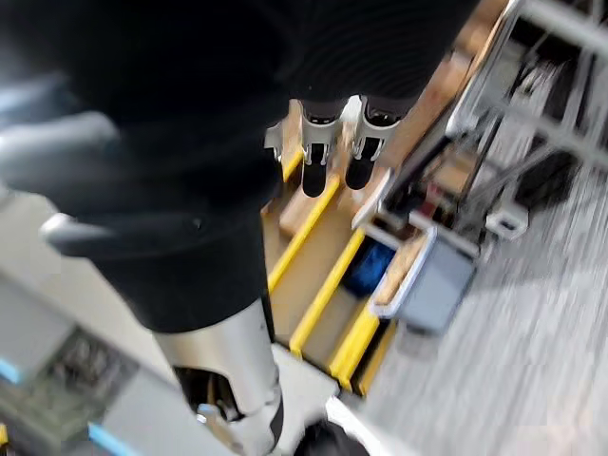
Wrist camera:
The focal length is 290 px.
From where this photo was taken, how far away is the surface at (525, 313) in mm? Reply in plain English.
Along the camera's viewing axis, the surface at (525, 313) is 1009 mm out.
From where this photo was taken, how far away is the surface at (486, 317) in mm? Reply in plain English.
Along the camera's viewing axis, the surface at (486, 317) is 1189 mm out.
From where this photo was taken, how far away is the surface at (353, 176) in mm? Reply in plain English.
Along the camera's viewing axis, the surface at (353, 176) is 172 mm out.
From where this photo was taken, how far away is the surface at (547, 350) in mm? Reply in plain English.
Along the camera's viewing axis, the surface at (547, 350) is 861 mm out.
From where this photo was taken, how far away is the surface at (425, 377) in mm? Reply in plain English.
Along the camera's viewing axis, the surface at (425, 377) is 1365 mm out.
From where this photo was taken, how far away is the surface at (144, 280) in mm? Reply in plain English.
Along the camera's viewing axis, the surface at (144, 280) is 75 mm out.
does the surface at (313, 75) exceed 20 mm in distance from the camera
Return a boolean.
True
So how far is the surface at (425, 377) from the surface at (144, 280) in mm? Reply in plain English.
The straight-line distance between the surface at (425, 377) and the surface at (144, 280) is 1588 mm.
